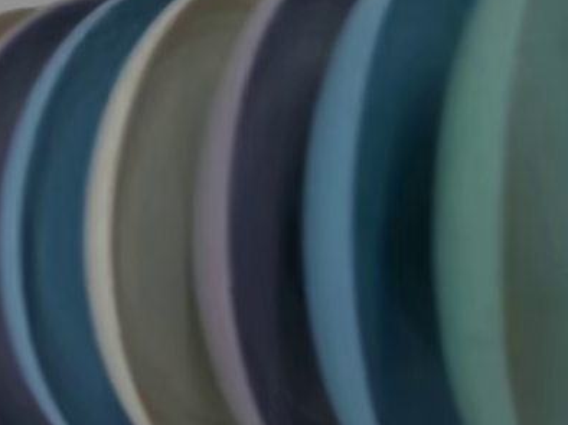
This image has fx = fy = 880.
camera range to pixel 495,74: 21.1 cm
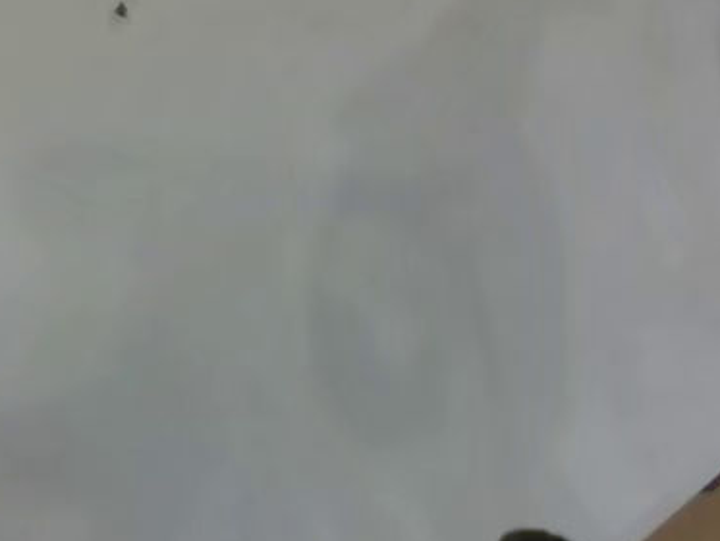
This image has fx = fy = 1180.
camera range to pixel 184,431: 36.3 cm
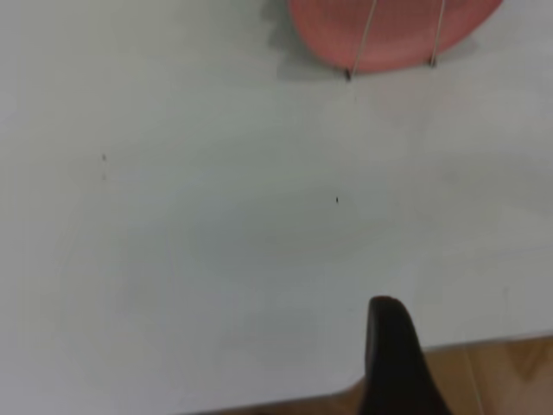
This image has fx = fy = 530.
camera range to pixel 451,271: 43.9 cm
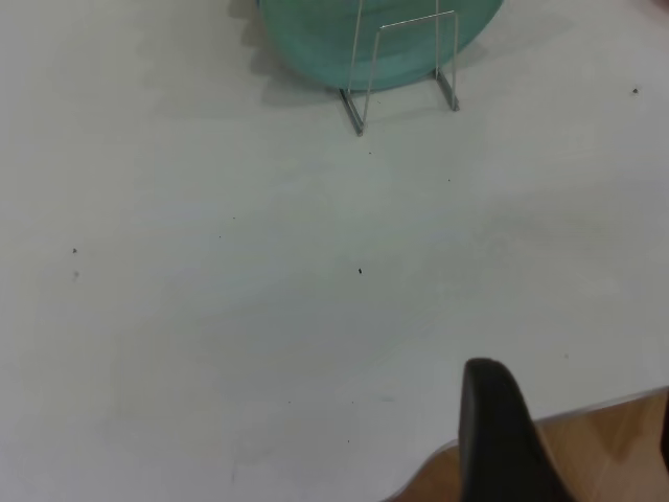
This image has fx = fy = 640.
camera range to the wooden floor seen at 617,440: 42.1 cm
